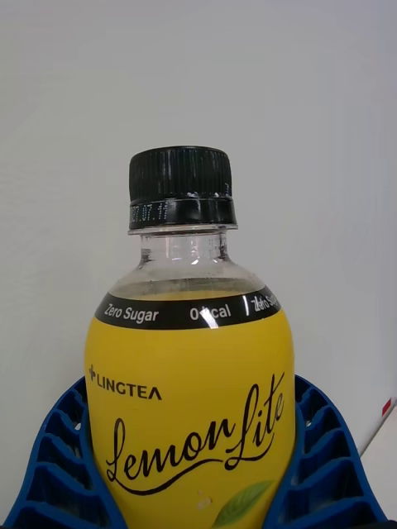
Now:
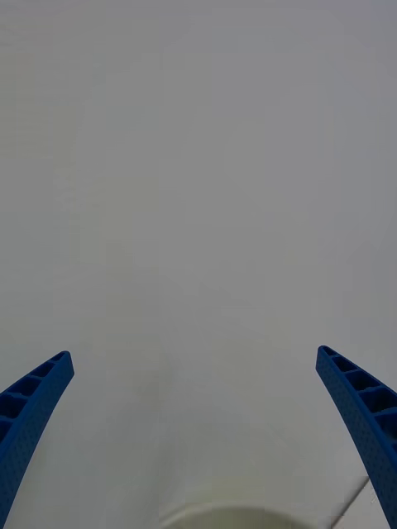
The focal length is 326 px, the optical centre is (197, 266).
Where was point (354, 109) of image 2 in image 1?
[317, 114]
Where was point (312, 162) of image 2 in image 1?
[280, 171]
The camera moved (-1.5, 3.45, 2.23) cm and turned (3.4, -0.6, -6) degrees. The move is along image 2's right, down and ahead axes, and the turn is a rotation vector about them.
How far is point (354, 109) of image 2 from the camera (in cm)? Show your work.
In image 1: (317, 114)
Lens distortion: small
With the camera's turn undone = (317, 114) rotated by (-3.4, 0.6, 6) degrees = (332, 149)
Shift in y = 149 - 109 = 40 px
Pixels from centre = 149 - 266 = -117 px
Depth = (focal length * move down - pixels from centre * move ahead) / shift = (326 * 3.45 - (-117) * 2.23) / 40 = (1124.7 - (-260.91)) / 40 = 1385.61 / 40 = 34.6 cm
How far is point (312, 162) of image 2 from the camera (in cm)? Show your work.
In image 1: (280, 171)
Lens distortion: small
With the camera's turn undone = (280, 171) rotated by (-3.4, 0.6, 6) degrees = (291, 201)
Shift in y = 201 - 162 = 39 px
Pixels from centre = 201 - 266 = -65 px
Depth = (focal length * move down - pixels from centre * move ahead) / shift = (326 * 3.45 - (-65) * 2.23) / 39 = (1124.7 - (-144.95)) / 39 = 1269.65 / 39 = 32.6 cm
